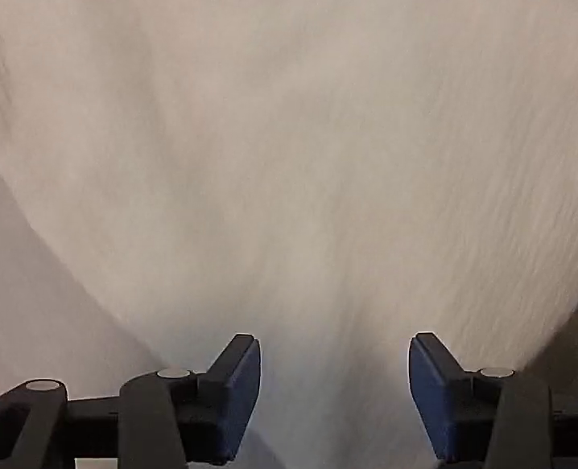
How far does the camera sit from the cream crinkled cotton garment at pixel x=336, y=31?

Estimated at 235 mm.

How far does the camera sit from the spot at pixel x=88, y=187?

Estimated at 213 mm.

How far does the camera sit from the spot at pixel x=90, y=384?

Estimated at 209 mm.

